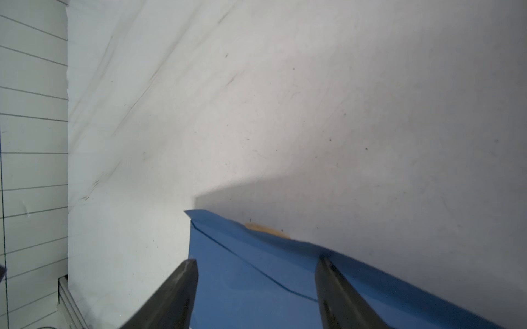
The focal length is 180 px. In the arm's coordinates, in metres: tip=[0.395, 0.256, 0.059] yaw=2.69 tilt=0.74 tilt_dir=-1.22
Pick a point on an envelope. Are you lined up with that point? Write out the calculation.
Envelope: pixel (257, 288)
Spot straight below the gripper: (292, 242)
Offset right in the picture ≈ -0.030 m
Offset up in the picture ≈ -0.040 m
Picture right, in the arm's axes = (cos(yaw), sin(yaw)) = (cos(2.69), sin(2.69)) = (-0.900, 0.436)
Picture up, in the arm's axes = (-sin(yaw), cos(yaw)) = (-0.436, -0.900)
Move = offset right × picture right + offset up × picture up = -0.030 × (-0.900, 0.436) + (-0.040) × (-0.436, -0.900) = (0.044, 0.023) m
New position = tip + move = (0.395, 0.256) + (0.044, 0.023) = (0.439, 0.279) m
Length of the move = √(0.044² + 0.023²) = 0.050 m
Lined up (within 0.02 m)? 0.050 ≥ 0.02, so no
